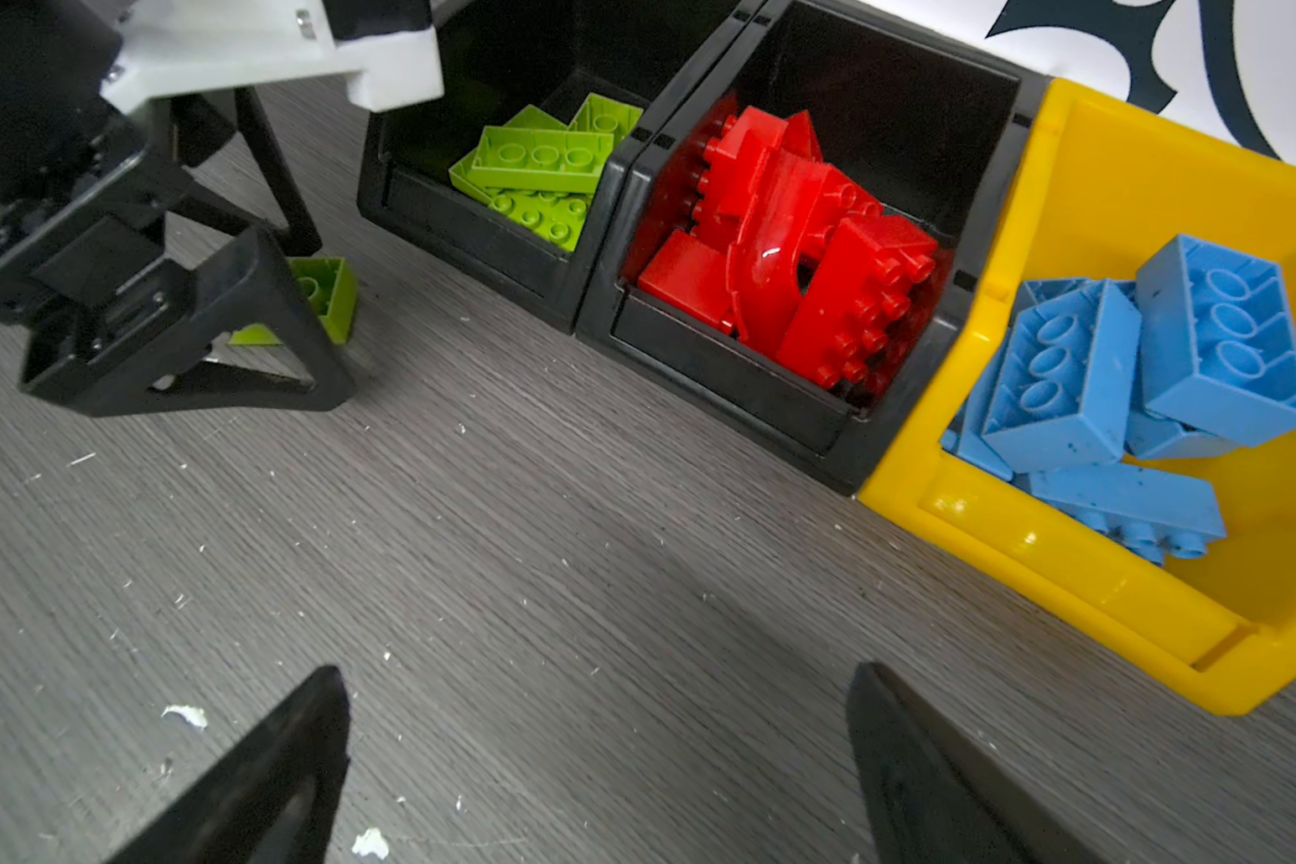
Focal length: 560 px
the yellow container distance from viewpoint = 16 cm.
object width the end black bin @ 921,108 = 12 cm.
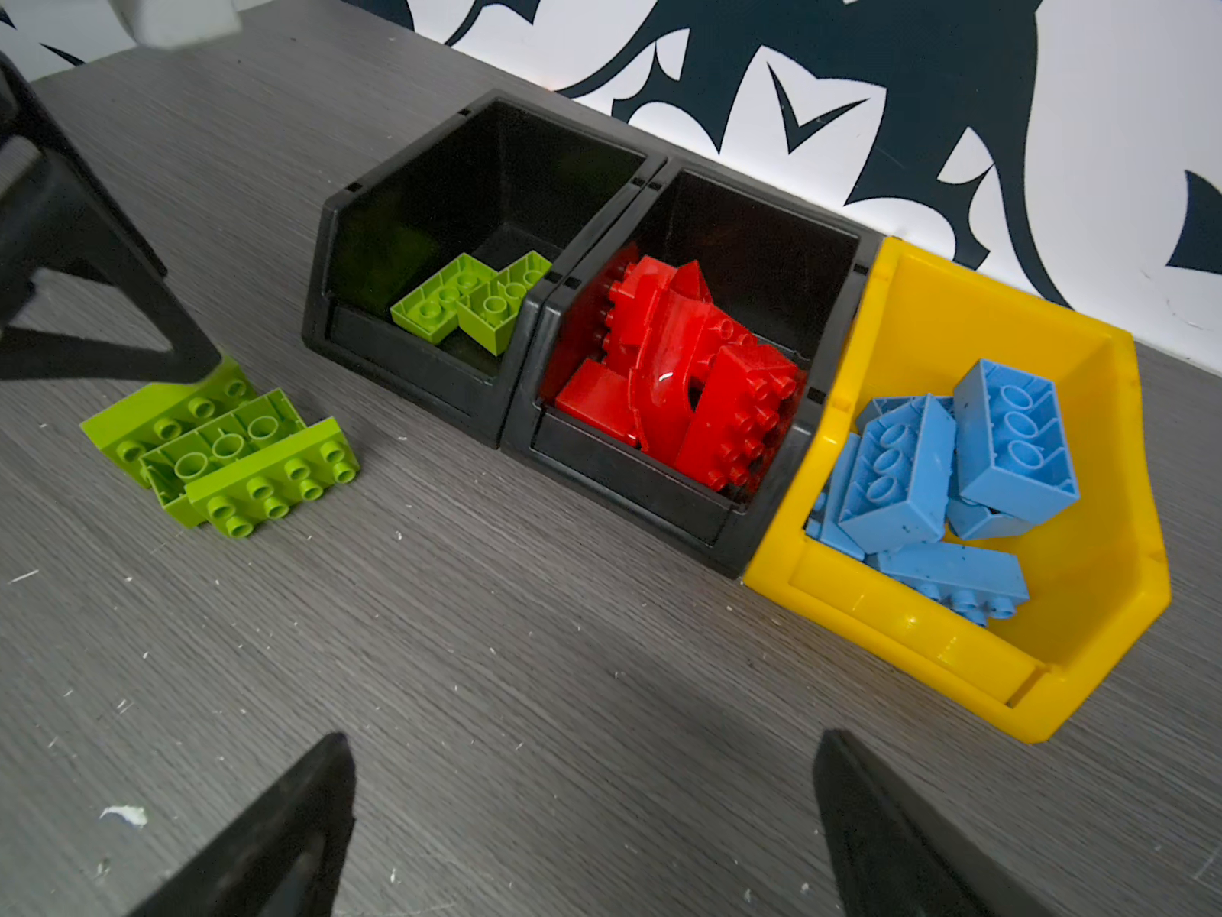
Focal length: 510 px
the end black bin @ 512,183 distance from viewpoint = 35 cm.
